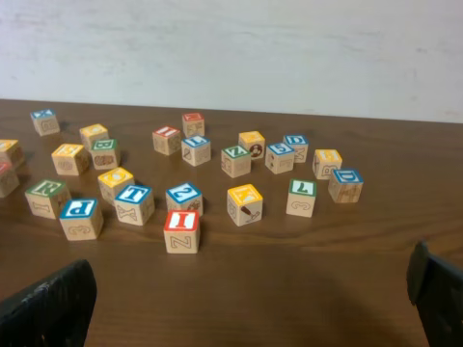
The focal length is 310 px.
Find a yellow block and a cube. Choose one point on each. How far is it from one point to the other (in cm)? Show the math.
Yellow block: at (119, 174), depth ≈ 35.7 cm
Cube: at (245, 200), depth ≈ 32.8 cm
Gap in the image plane ≈ 14.7 cm
Depth gap = 35.7 - 32.8 = 2.9 cm
Total distance = √(gap in the image plane² + depth gap²) = √(14.7² + 2.9²) = 15.0 cm
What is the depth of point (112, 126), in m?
0.53
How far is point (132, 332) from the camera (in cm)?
23.8
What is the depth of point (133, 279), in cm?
27.8
